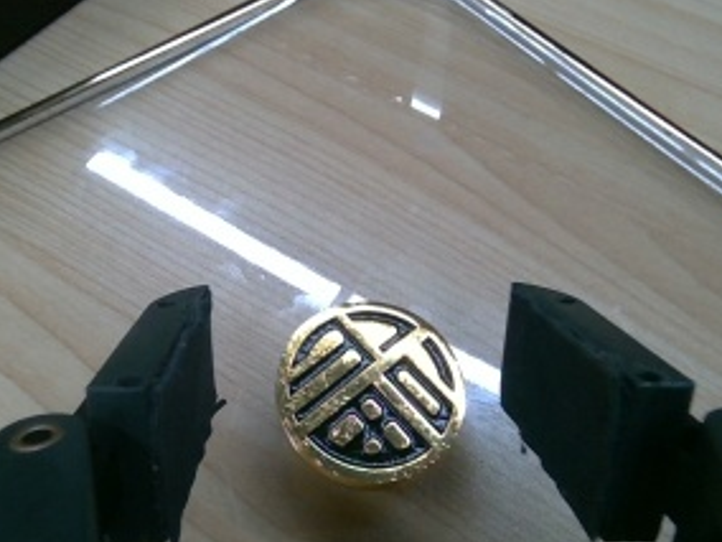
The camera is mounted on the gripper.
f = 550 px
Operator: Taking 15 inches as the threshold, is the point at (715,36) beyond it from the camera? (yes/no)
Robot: no
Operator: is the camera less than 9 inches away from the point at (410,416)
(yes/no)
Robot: yes
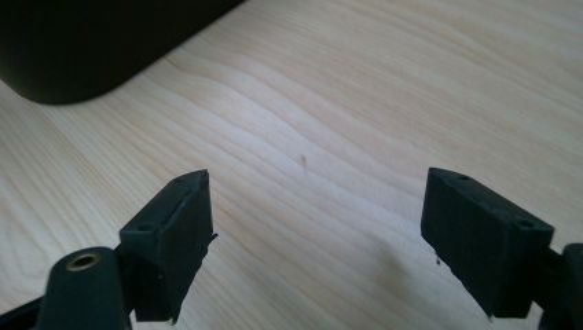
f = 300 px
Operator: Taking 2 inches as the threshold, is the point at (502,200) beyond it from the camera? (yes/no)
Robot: yes
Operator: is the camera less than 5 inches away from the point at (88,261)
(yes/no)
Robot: yes
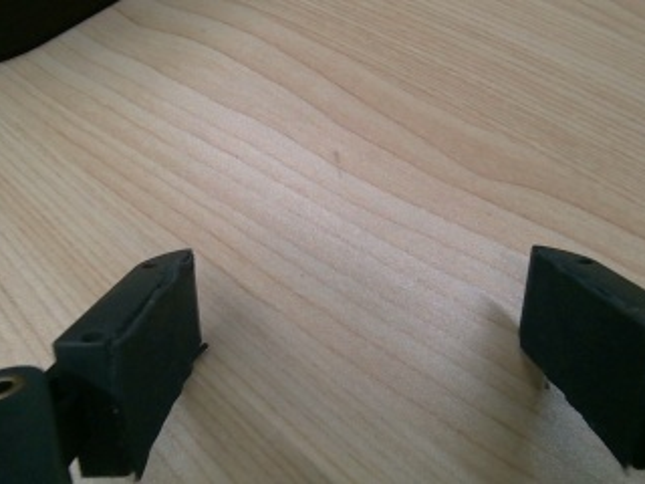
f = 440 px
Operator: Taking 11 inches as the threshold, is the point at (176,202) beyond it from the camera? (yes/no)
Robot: no
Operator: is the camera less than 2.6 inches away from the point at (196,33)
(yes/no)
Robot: no
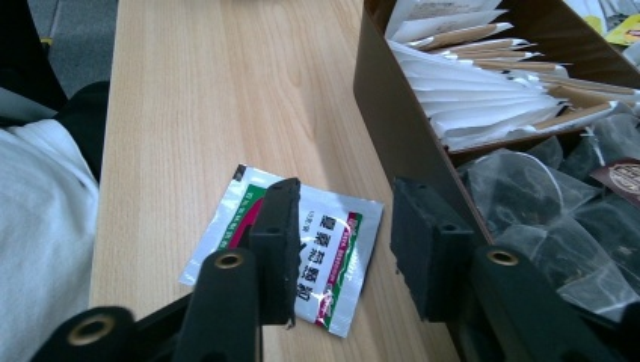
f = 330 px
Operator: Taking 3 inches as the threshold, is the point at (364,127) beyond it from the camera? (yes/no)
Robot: yes
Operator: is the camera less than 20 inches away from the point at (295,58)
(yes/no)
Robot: yes
